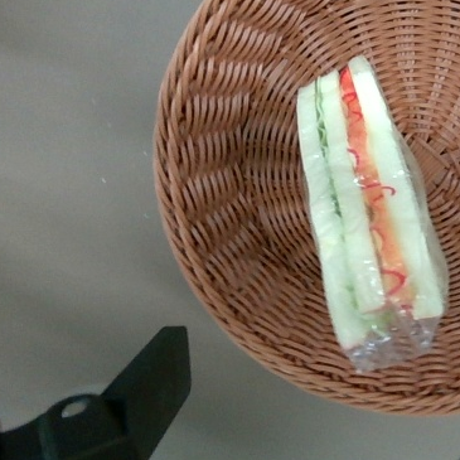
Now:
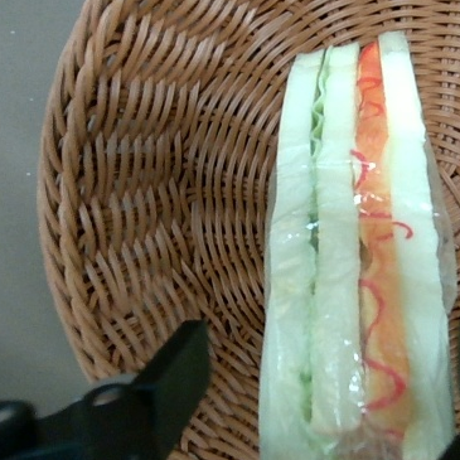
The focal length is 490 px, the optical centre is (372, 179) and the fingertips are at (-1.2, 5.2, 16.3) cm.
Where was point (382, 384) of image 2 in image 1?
[392, 280]
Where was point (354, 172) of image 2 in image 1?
[352, 162]
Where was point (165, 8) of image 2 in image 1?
[224, 50]
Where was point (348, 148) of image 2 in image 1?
[345, 147]
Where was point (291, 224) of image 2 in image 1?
[322, 205]
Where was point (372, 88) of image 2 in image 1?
[352, 101]
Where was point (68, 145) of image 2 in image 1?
[171, 145]
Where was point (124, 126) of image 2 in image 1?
[207, 128]
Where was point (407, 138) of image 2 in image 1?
[380, 130]
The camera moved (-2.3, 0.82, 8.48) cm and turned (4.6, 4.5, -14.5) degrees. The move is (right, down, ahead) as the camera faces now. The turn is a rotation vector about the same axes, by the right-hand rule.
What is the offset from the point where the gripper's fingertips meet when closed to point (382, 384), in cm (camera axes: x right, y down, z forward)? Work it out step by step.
In image 1: (392, 280)
Lens distortion: small
With the camera's turn undone = (392, 280) rotated by (-4.6, -4.5, 14.5) degrees = (322, 319)
Parallax in y = 319 − 384 = -65 px
Pixels from centre = 319 − 179 = 140 px
Depth = (focal length × move down − pixels from centre × move ahead) / parallax = (490 × 0.82 − 140 × 8.48) / (-65) = (401.8 − 1187.2) / (-65) = -785.4 / (-65) = 12.1 cm
Right of the camera = (x − centre x) × depth / focal length = (382 − 372) × 12.1 / 490 = 0.2 cm
Down from the camera = (y − centre y) × depth / focal length = (384 − 179) × 12.1 / 490 = 5.1 cm
From the fingertips = (right, down, depth) − fingertips = (0.2, 5.1, 12.1) − (-1.2, 5.2, 16.3) = (1.4, -0.1, -4.2) cm
Would the fingertips close on that exact spot? maybe
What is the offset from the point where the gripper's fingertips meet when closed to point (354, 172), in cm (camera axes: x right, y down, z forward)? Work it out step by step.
In image 1: (352, 162)
Lens distortion: small
With the camera's turn undone = (352, 162) rotated by (-4.6, -4.5, 14.5) degrees = (314, 192)
Parallax in x = 314 − 354 = -40 px
Pixels from centre = 314 − 372 = -58 px
Depth = (focal length × move right − pixels from centre × move ahead) / parallax = (490 × (-2.3) − (-58) × 8.48) / (-40) = (-1127 − (-491.84)) / (-40) = -635.16 / (-40) = 15.9 cm
Right of the camera = (x − centre x) × depth / focal length = (354 − 372) × 15.9 / 490 = -0.6 cm
Down from the camera = (y − centre y) × depth / focal length = (172 − 179) × 15.9 / 490 = -0.2 cm
From the fingertips = (right, down, depth) − fingertips = (-0.6, -0.2, 15.9) − (-1.2, 5.2, 16.3) = (0.6, -5.4, -0.4) cm
Would the fingertips close on that exact spot? no
